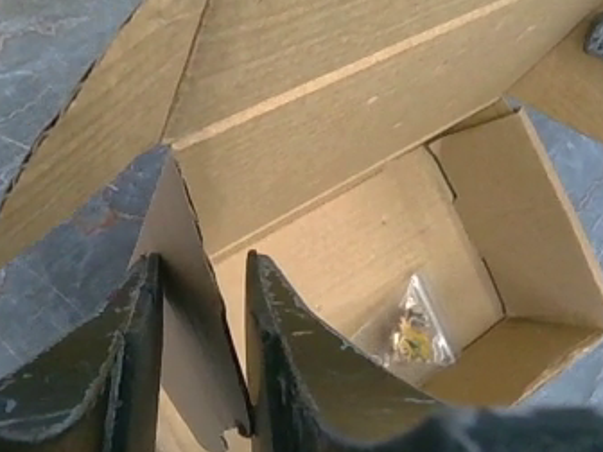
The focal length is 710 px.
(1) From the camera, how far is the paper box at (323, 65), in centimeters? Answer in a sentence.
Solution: The camera sees the paper box at a depth of 13.4 cm.
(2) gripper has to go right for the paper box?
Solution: yes
